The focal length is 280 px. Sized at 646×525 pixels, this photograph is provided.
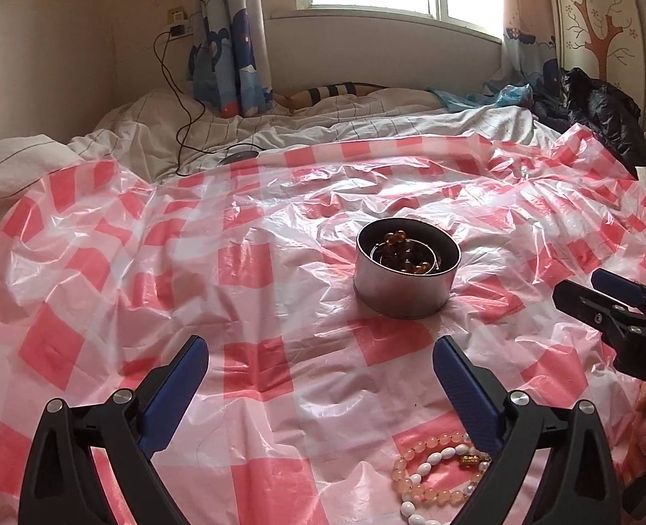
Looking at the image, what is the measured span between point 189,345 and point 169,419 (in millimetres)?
34

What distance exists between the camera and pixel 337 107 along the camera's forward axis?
0.81 m

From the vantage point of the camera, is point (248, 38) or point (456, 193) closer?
point (456, 193)

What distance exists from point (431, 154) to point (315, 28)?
0.76 meters

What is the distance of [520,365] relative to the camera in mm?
173

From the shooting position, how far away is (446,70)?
946 millimetres

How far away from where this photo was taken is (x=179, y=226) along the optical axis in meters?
0.34

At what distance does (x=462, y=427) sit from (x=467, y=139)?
57.6cm

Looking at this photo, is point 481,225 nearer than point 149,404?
No

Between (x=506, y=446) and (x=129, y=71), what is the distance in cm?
130.1

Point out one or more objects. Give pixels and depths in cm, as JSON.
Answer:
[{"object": "checked plastic sheet", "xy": [249, 283], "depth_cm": 25.8}, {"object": "metal tin", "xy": [407, 278], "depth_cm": 21.2}]

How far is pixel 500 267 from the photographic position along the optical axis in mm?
261

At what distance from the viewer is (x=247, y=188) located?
1.448 feet

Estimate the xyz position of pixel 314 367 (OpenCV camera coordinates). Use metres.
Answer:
(-0.006, 0.080, 0.202)

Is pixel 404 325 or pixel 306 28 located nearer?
pixel 404 325

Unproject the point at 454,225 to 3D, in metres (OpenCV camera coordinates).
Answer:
(0.167, -0.046, 0.324)

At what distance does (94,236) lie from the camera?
0.26m

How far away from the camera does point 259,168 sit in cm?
51.7
